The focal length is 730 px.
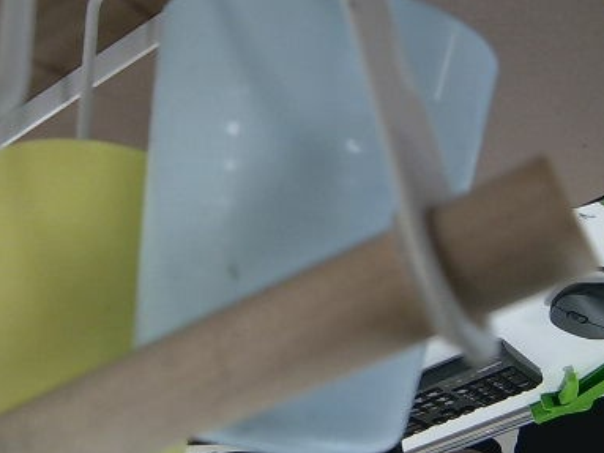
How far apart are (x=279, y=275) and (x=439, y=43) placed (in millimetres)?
47

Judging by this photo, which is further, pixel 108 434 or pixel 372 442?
pixel 372 442

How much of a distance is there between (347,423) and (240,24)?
69 millimetres

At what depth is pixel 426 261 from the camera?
73mm

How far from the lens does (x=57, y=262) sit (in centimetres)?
16.3

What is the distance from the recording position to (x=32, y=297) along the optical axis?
0.520 feet

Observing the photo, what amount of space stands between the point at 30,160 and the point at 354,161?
0.320ft

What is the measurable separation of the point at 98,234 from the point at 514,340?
27.61 inches

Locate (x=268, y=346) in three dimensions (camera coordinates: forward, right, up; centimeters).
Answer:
(8.2, -0.4, -1.3)

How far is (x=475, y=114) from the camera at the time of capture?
132 millimetres

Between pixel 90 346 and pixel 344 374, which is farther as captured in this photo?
pixel 90 346

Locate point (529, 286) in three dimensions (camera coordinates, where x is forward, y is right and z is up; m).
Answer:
(0.074, 0.023, -0.006)

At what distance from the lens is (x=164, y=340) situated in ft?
0.298

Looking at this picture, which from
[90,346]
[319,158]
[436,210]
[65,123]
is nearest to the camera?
[436,210]

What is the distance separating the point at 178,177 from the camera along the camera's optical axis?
0.409ft

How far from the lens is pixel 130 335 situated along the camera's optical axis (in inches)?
6.29

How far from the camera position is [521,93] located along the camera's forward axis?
12.48 inches

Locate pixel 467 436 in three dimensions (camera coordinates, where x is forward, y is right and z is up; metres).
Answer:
(1.037, 0.233, -0.294)

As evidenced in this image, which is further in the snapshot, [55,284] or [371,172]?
[55,284]

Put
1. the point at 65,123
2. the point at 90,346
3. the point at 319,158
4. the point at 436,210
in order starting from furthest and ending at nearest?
1. the point at 65,123
2. the point at 90,346
3. the point at 319,158
4. the point at 436,210

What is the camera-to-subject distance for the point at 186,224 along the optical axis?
0.402 ft

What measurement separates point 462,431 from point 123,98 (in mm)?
863
